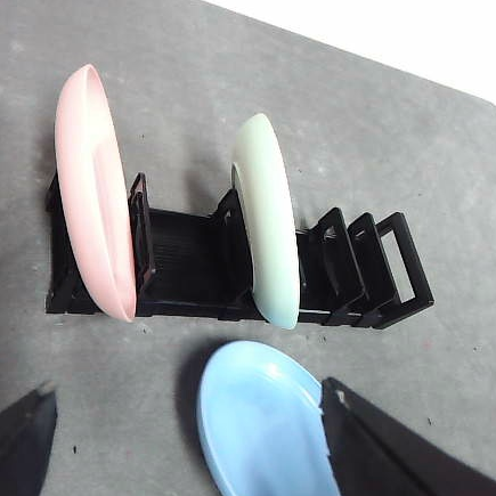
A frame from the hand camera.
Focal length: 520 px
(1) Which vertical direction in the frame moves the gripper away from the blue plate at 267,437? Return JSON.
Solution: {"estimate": "up"}
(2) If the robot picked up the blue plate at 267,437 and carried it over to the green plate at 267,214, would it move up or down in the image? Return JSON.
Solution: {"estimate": "up"}
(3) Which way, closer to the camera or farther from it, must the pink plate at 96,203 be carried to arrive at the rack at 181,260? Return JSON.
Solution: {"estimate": "farther"}
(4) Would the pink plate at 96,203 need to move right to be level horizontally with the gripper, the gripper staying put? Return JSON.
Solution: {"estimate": true}
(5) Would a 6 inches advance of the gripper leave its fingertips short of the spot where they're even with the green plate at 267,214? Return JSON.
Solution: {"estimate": true}
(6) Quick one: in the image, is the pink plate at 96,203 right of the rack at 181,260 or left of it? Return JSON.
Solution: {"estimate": "left"}
